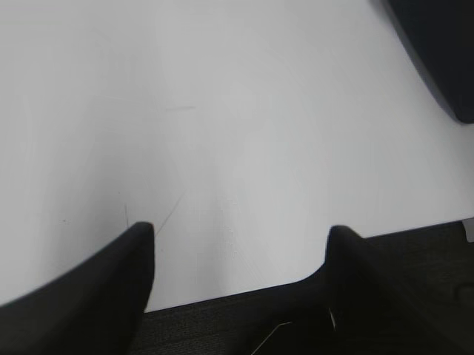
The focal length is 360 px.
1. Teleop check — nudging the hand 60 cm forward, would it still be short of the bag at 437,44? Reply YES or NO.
NO
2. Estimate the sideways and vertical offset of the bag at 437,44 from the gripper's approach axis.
211 mm to the right; 55 mm up
